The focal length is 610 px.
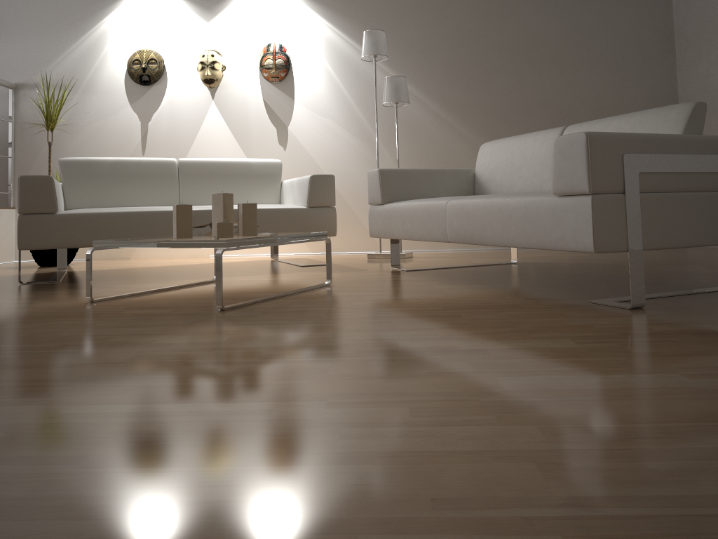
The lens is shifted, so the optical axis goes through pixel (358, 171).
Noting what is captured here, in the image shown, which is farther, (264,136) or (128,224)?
(264,136)

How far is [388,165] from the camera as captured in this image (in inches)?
198

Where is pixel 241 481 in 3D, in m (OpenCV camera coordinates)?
(-0.15, 0.40, 0.79)

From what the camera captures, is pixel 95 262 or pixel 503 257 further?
pixel 95 262

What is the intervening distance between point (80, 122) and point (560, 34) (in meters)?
4.06

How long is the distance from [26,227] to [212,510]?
9.62ft

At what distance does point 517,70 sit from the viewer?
5.04 meters

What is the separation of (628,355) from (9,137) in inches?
205

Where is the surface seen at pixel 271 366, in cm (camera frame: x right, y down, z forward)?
(-20, 44, 137)

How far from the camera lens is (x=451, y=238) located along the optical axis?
107 inches

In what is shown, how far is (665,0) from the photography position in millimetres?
5028

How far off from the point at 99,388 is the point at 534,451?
86 cm

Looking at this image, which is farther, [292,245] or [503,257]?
[292,245]

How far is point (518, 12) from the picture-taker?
16.6ft

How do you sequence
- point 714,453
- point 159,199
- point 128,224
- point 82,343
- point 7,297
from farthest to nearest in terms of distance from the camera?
point 159,199
point 128,224
point 7,297
point 82,343
point 714,453

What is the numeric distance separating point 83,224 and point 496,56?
3377 millimetres

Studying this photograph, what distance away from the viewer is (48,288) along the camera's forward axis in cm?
304

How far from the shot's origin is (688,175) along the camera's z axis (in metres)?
2.12

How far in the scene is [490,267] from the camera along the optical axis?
3.48 m

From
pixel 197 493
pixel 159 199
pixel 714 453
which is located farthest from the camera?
pixel 159 199

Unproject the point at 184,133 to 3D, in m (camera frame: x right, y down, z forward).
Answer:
(-1.46, -0.31, 5.11)

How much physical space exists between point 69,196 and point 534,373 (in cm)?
338

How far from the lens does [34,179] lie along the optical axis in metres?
3.22
